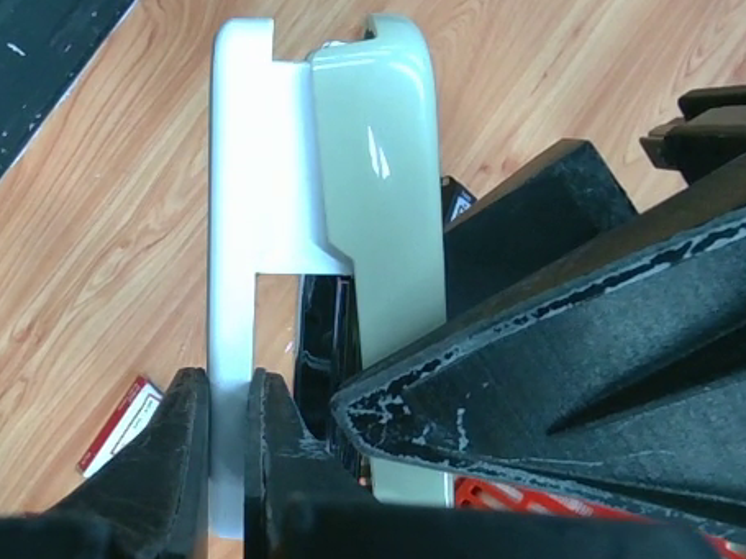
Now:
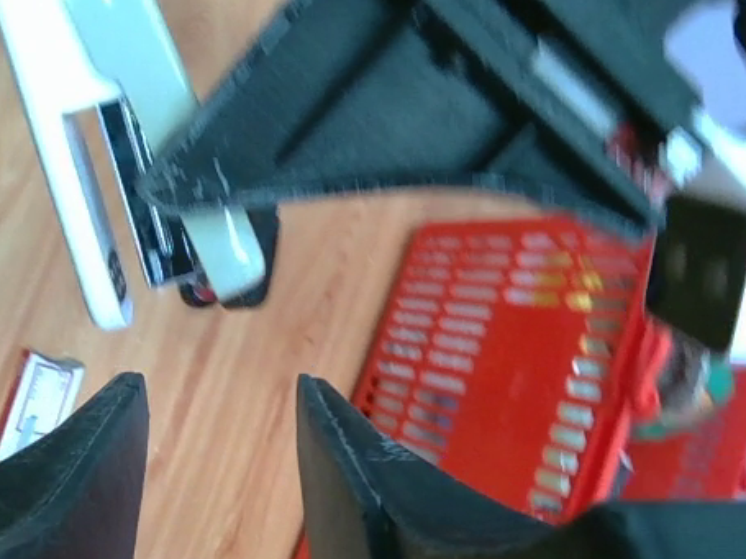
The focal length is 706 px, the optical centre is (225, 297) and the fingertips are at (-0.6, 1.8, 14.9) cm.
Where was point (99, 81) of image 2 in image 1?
[321, 251]
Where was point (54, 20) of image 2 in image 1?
[287, 156]
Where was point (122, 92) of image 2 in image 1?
[348, 270]
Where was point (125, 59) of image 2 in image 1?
[369, 238]
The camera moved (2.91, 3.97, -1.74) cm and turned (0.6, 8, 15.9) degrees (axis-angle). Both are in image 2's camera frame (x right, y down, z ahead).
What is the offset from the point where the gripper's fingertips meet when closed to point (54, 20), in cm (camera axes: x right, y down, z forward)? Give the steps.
In image 1: (287, 156)
Lens distortion: small
Without the rotation = (287, 156) rotated by (-0.6, -8, -15.9) degrees = (150, 165)
Disparity in y = 165 - 20 = 145 px
Pixels from centre = 165 - 297 = -132 px
Depth = (focal length * move down - pixels from centre * move ahead) / disparity = (706 * 3.97 - (-132) * (-1.74)) / 145 = (2802.82 - 229.68) / 145 = 2573.14 / 145 = 17.7 cm
Right of the camera = (x - centre x) * depth / focal length = (54 - 225) * 17.7 / 706 = -4.3 cm
Down from the camera = (y - centre y) * depth / focal length = (20 - 297) * 17.7 / 706 = -6.9 cm
Offset = (right, down, depth) - fingertips = (-4.3, -6.9, 17.7) - (-0.6, 1.8, 14.9) = (-3.7, -8.7, 2.8) cm
Would the fingertips close on that exact spot? no
